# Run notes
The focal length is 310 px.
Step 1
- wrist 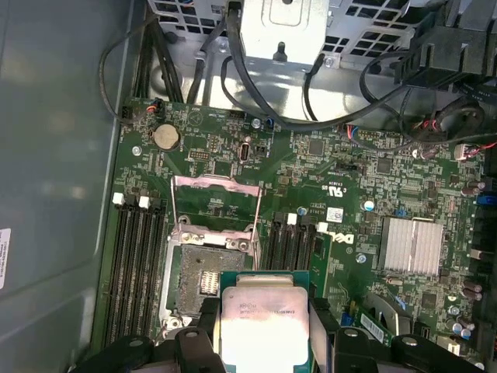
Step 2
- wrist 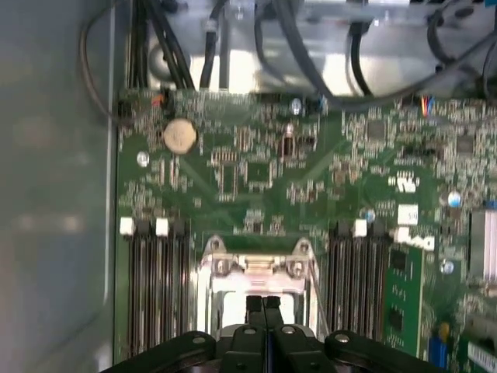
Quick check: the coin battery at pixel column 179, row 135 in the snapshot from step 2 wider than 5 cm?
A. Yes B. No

B. No

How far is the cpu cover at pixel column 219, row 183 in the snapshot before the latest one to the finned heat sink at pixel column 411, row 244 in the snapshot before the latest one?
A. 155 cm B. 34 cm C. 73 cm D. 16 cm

D. 16 cm

